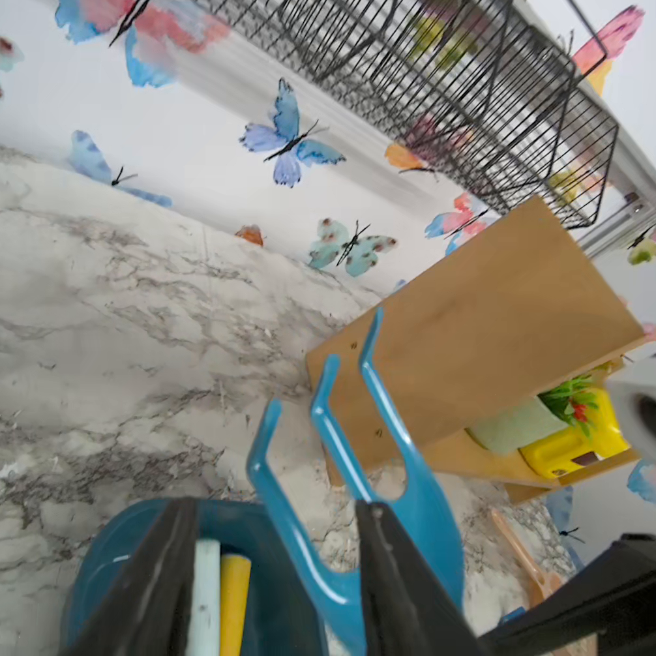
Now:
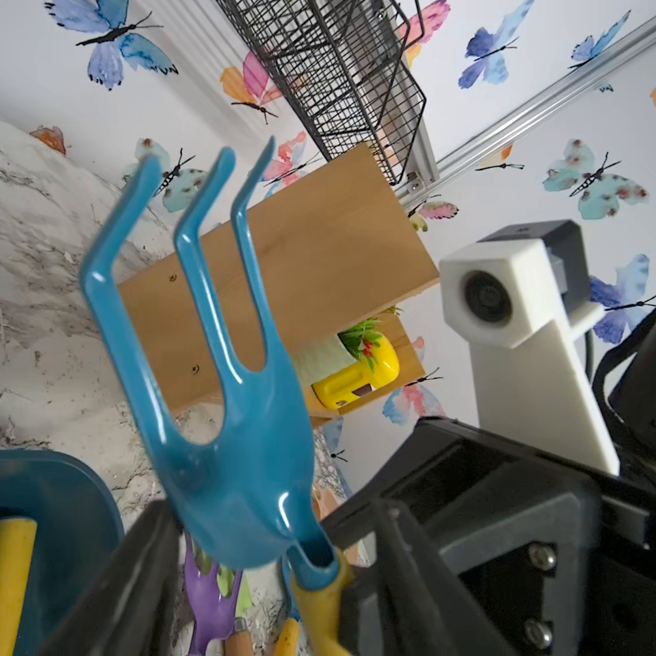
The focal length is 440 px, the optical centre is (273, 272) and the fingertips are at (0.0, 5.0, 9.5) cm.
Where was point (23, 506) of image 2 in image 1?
[241, 546]
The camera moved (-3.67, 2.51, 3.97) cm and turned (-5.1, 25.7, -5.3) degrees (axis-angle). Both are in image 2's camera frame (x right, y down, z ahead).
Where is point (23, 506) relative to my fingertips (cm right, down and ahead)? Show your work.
In image 1: (241, 546)
Lens distortion: small, but non-square pixels can throw off triangulation
Depth by eye: about 26.2 cm
Right of the camera: about -14.9 cm
Down from the camera: about 13.1 cm
Offset = (right, down, depth) - fingertips = (-14.9, 13.1, 26.2) - (0.0, 5.0, 9.5) = (-14.9, 8.1, 16.7) cm
Between the fingers? no
